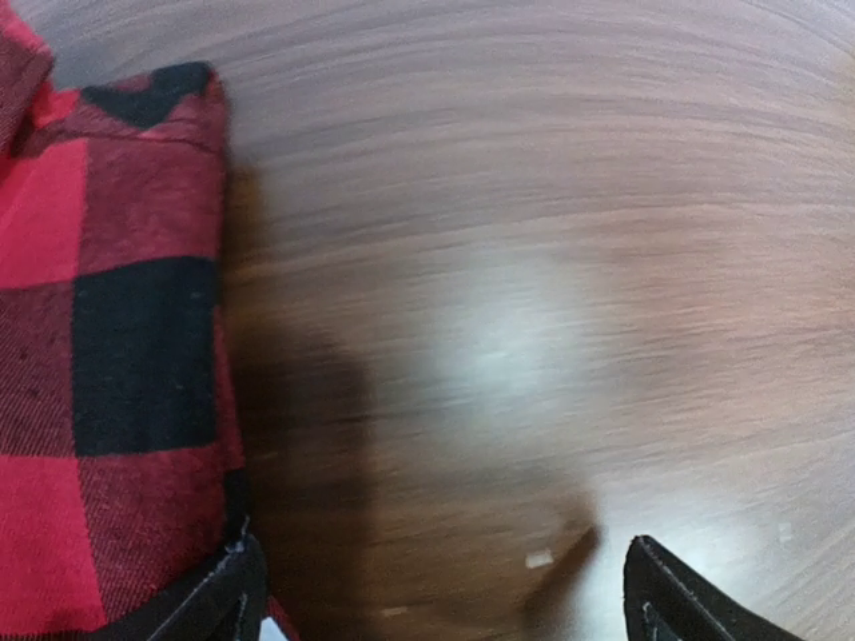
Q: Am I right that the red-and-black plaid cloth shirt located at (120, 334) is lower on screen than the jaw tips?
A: no
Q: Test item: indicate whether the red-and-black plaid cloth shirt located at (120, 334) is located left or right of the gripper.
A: left
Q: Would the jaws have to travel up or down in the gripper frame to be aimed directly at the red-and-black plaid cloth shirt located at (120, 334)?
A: up
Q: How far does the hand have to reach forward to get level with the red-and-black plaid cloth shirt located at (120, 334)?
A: ~0.008 metres
